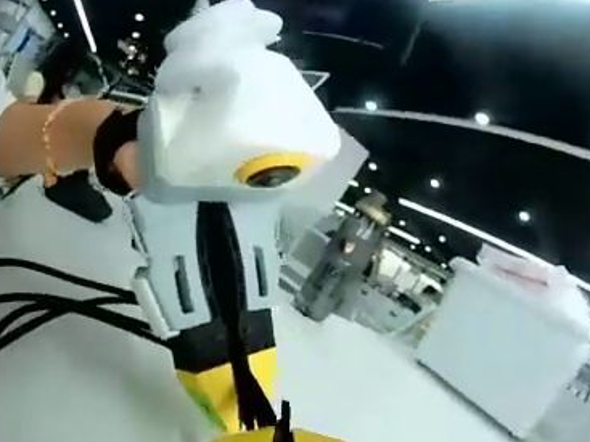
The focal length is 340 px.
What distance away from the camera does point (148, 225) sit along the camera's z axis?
0.140m

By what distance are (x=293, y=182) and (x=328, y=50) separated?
67.6 centimetres

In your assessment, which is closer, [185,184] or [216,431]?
[185,184]

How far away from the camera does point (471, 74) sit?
267.1cm

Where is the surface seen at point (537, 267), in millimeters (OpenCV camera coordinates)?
(546, 86, 618)

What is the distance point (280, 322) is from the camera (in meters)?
0.429

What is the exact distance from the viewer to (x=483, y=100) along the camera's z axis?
2.857 meters

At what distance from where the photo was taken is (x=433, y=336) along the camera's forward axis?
742mm

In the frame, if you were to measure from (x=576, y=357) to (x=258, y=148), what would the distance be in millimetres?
722

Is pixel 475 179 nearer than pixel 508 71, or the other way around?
pixel 508 71

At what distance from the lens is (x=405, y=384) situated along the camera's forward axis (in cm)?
47.8

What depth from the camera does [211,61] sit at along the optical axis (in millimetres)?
111

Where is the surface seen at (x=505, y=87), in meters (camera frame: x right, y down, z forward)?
(1.866, -1.267, 2.470)

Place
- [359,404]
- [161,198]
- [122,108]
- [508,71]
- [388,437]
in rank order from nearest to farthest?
[161,198], [122,108], [388,437], [359,404], [508,71]

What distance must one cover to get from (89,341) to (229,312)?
8.8cm

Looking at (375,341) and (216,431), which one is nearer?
(216,431)

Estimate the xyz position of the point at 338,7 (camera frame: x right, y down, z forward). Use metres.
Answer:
(0.099, -0.503, 0.676)

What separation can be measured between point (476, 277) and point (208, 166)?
0.753m

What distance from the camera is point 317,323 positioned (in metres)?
0.544

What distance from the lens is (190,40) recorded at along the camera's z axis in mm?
112

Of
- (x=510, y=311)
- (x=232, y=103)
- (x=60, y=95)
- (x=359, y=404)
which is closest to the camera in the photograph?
(x=232, y=103)

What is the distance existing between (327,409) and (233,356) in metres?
0.147

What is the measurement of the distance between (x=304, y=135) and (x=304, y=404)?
0.213m
